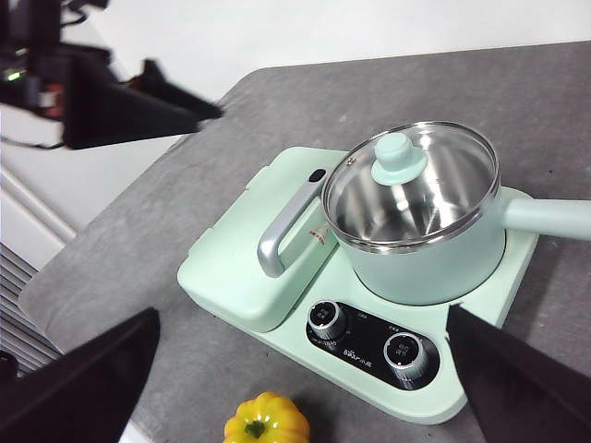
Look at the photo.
Need to align with the knob at x=327, y=322: what's my horizontal and vertical correction?
[a] left: 2.3 cm, then down: 16.0 cm
[b] left: 2.3 cm, then up: 16.0 cm
[c] right: 2.3 cm, then down: 16.0 cm
[d] right: 2.3 cm, then up: 16.0 cm
-> [c]
In this image, is the lid at x=416, y=185 less than 50 cm from the tips of the fingers?
[a] Yes
[b] No
-> [a]
if the hand moves 10 cm straight ahead, does it still fall short of the knob at x=327, y=322
[a] Yes
[b] No
-> [a]
